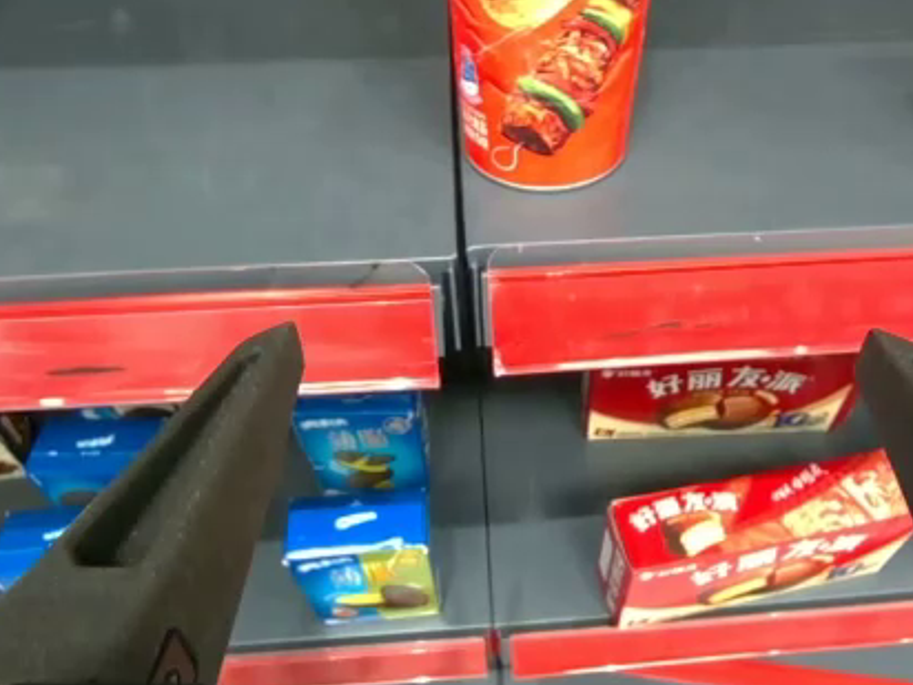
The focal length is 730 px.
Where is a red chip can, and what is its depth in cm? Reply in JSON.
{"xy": [548, 27], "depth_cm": 24.5}
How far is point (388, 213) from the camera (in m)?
0.29
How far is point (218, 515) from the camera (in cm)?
9.1
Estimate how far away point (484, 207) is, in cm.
29.2
